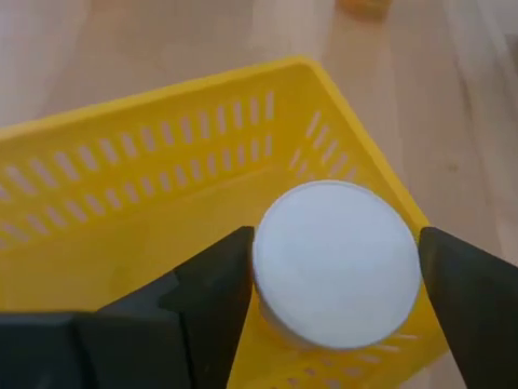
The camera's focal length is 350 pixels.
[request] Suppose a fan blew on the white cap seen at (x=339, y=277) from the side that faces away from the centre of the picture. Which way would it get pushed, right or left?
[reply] left
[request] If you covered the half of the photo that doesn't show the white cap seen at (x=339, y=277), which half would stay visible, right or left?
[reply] right
